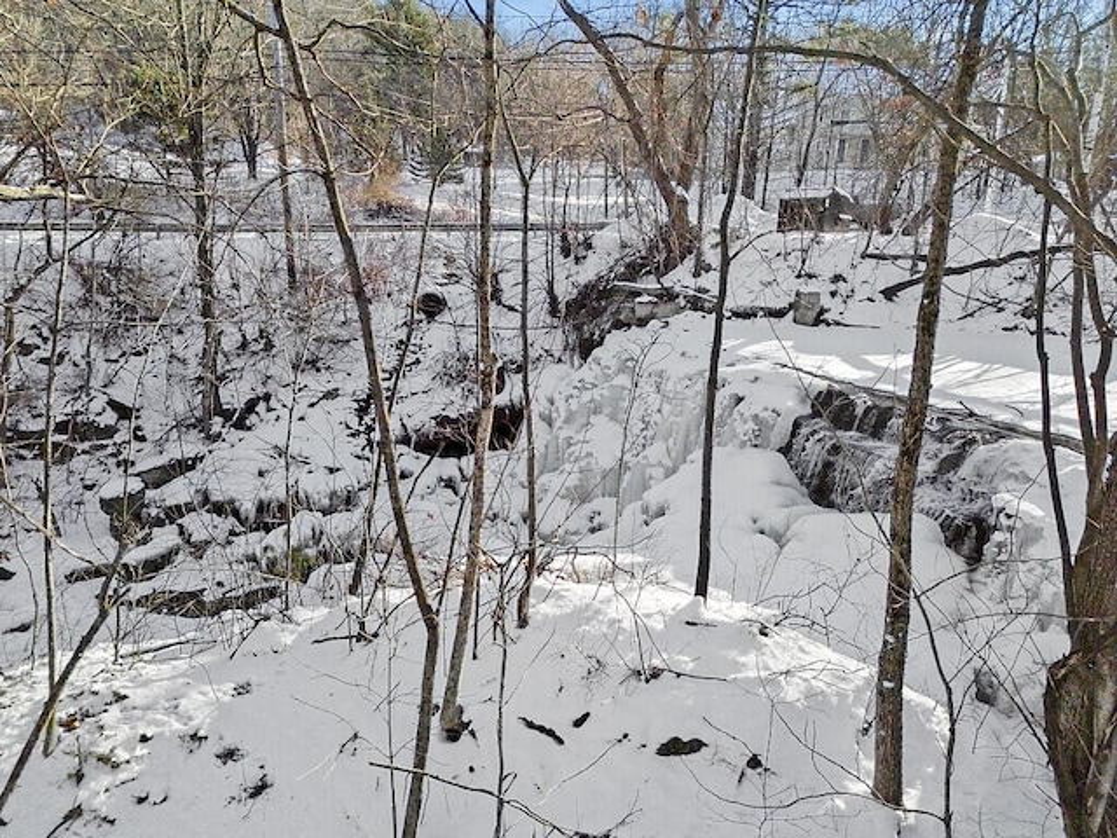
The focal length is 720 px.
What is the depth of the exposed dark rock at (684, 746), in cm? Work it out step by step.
Edges: (657, 746), (706, 746)
True size ≈ 20.9 cm
Size in pixels = 706 - 657 = 49 px
Distance = focal length × true size / size in pixels = 720 × 20.9 / 49 = 307.1 cm
